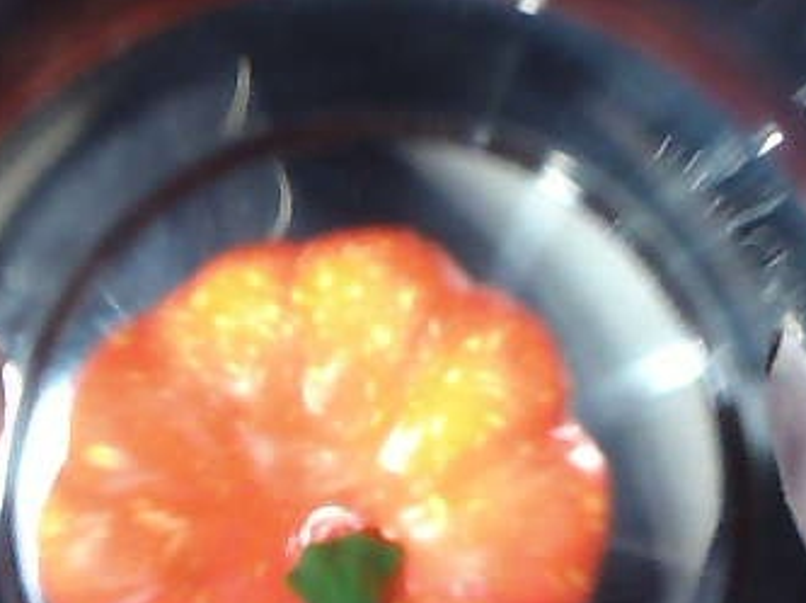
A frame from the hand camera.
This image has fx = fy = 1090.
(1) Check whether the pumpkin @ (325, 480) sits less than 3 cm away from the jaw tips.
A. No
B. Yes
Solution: B
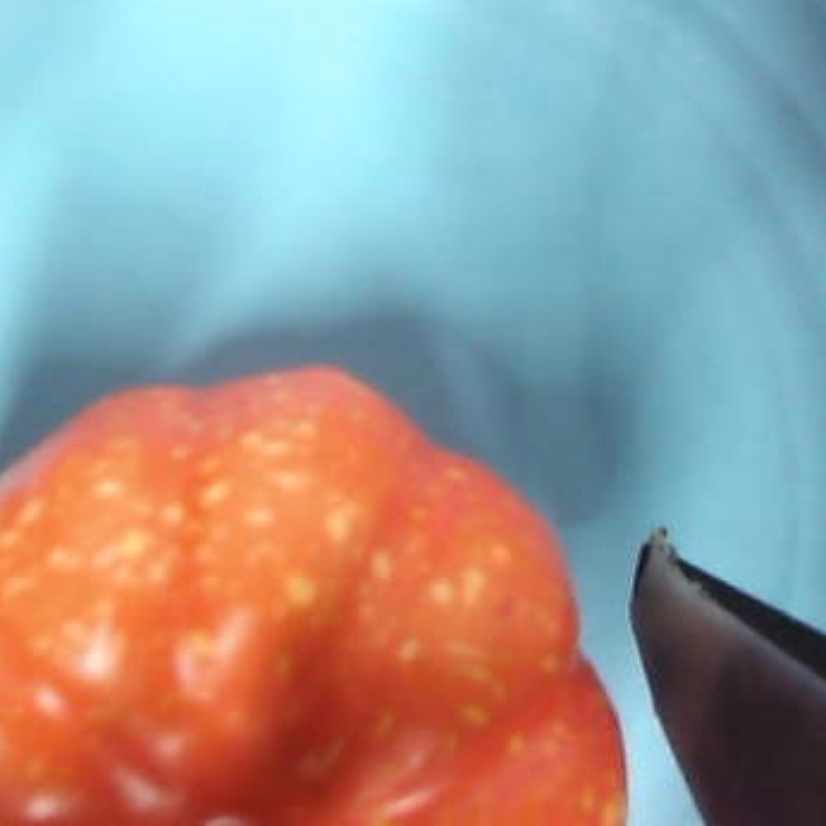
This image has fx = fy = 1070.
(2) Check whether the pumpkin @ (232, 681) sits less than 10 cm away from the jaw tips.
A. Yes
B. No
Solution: A
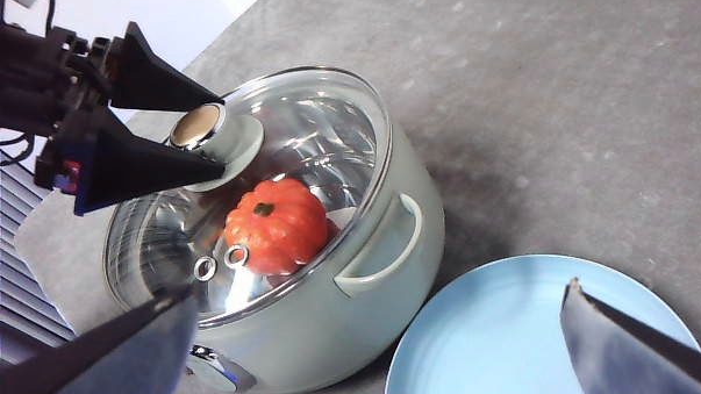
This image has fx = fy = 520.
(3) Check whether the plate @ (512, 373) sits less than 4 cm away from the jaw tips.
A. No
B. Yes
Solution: A
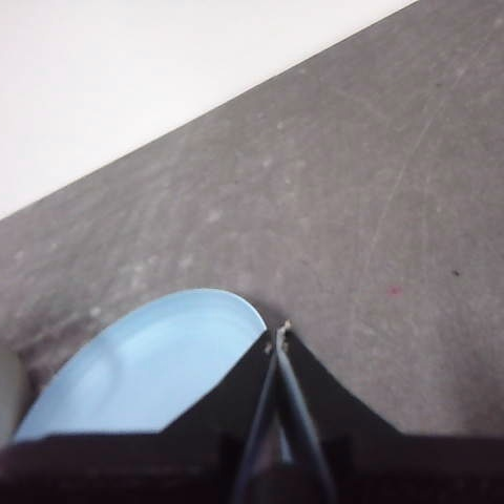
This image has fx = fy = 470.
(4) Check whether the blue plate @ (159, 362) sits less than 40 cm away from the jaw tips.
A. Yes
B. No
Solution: A
